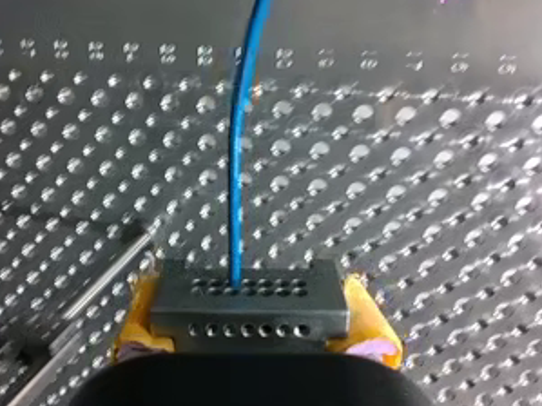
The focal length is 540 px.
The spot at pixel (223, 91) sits 11 inches from the camera.
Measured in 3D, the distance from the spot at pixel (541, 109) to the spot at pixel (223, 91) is 6 inches.
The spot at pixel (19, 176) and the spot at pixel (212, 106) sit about 5 inches from each other.
